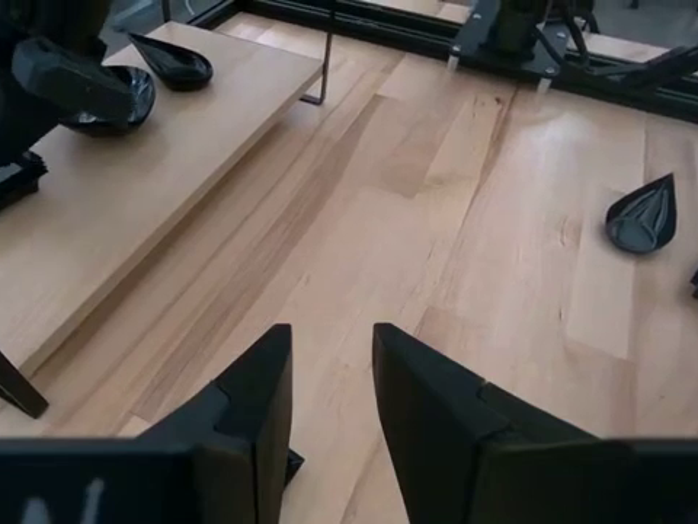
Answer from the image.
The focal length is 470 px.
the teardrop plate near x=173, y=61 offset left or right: 0.121 m to the left
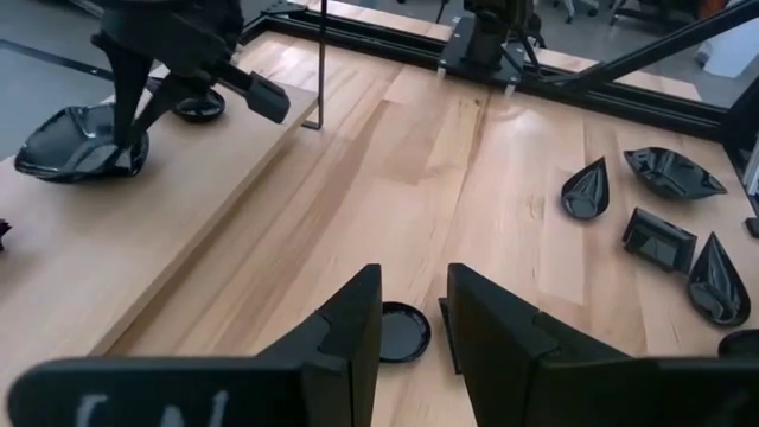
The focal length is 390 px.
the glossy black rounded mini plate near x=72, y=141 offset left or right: 0.272 m to the left
